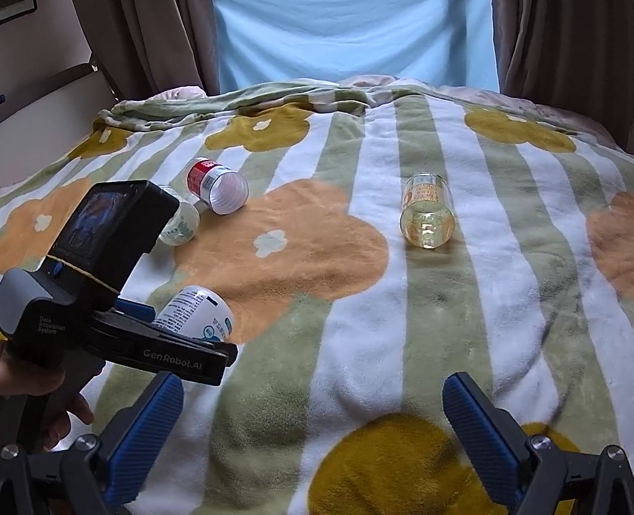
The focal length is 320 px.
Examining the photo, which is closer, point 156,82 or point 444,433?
point 444,433

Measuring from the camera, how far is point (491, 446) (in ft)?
0.23

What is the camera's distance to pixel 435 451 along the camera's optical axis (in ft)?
0.57

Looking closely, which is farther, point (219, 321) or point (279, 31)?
point (279, 31)

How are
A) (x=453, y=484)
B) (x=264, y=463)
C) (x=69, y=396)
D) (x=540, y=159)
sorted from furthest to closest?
(x=540, y=159) > (x=264, y=463) > (x=453, y=484) > (x=69, y=396)

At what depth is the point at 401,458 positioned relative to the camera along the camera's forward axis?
0.18 meters

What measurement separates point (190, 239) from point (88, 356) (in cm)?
29.4

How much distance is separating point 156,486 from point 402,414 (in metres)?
0.21

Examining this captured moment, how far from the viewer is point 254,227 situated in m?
0.41

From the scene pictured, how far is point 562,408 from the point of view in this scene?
0.566 ft

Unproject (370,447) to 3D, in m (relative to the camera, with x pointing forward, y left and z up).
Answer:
(0.189, -0.038, -0.133)

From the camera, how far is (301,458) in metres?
0.20

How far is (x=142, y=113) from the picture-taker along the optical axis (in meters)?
0.78

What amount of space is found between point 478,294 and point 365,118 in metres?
0.49

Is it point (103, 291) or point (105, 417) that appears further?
point (105, 417)

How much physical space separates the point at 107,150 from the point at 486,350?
37.25 inches

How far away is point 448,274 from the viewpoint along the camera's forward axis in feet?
0.96

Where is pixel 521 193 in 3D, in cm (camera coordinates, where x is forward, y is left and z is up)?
(38.6, -30.1, 10.2)

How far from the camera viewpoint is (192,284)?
0.33 m

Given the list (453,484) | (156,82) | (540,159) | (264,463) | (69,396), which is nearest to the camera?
(69,396)

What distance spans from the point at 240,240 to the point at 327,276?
0.14 meters

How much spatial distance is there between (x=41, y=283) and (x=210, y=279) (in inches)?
9.07

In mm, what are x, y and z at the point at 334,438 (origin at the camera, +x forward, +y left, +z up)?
(203, -14, -132)
